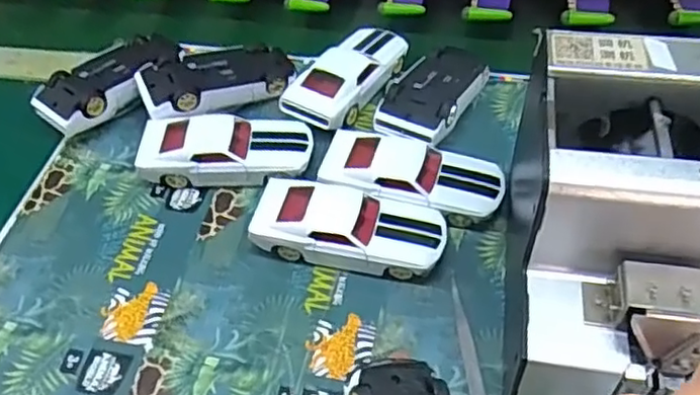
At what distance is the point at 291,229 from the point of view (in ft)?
1.45

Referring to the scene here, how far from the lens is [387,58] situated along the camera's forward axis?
554mm

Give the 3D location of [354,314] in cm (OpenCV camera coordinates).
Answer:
(0.3, 7.6, 42.9)

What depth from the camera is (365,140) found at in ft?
1.60

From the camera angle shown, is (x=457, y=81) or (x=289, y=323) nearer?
(x=289, y=323)

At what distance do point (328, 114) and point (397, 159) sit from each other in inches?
2.97

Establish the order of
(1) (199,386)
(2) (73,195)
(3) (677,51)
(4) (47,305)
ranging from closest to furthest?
1. (3) (677,51)
2. (1) (199,386)
3. (4) (47,305)
4. (2) (73,195)

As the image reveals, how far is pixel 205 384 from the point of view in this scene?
0.40 meters

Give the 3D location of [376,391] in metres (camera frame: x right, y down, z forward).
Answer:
(0.014, 0.099, 0.336)

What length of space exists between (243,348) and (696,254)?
10.38 inches

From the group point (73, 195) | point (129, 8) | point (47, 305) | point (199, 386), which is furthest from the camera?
point (129, 8)

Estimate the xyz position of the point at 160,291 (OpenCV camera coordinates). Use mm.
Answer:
(-128, 63, 444)

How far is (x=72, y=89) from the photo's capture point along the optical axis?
0.53 meters

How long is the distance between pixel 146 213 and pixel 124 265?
0.156 feet

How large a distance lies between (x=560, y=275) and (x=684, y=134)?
0.13 meters

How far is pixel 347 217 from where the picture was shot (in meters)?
0.44

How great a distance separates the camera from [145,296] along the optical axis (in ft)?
1.46

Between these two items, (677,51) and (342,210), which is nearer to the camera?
(677,51)

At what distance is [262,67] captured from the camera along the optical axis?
0.56 m

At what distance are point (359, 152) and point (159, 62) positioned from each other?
0.19m

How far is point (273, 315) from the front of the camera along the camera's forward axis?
1.414 ft

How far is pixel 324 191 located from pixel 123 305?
0.15 m
